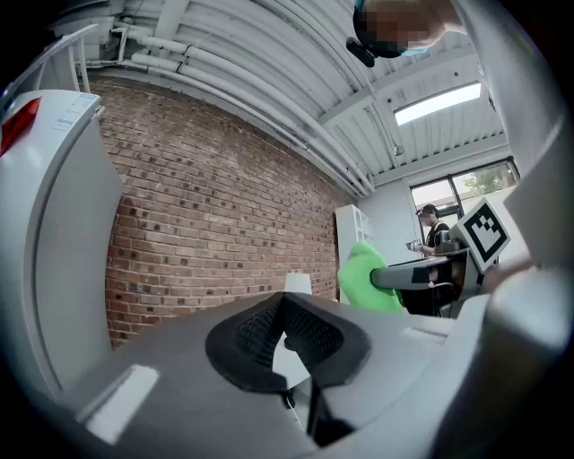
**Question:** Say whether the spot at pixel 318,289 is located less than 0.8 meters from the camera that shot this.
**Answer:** No.

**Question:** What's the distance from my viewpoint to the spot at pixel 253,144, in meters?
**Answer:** 1.220 meters.

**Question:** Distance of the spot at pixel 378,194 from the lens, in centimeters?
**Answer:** 276.8 centimeters.

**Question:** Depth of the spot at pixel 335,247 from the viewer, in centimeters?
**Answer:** 188.6 centimeters.

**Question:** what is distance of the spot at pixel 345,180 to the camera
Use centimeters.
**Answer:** 234.4 centimeters.

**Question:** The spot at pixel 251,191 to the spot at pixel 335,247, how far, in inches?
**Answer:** 55.9 inches.

